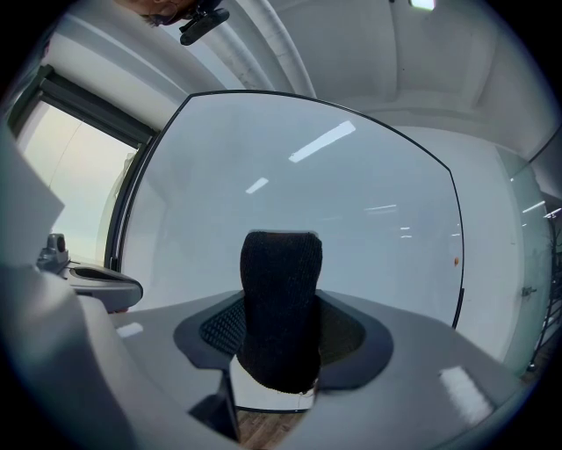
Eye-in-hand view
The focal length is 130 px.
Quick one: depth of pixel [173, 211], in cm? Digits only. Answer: 23.2
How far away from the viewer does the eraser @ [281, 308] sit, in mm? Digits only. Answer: 80
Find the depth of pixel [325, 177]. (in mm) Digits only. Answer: 279
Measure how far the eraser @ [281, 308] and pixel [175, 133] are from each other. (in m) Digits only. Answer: 0.470
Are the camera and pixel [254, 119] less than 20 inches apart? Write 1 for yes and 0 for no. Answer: 1
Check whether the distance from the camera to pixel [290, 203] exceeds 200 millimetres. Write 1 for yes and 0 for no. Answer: 1
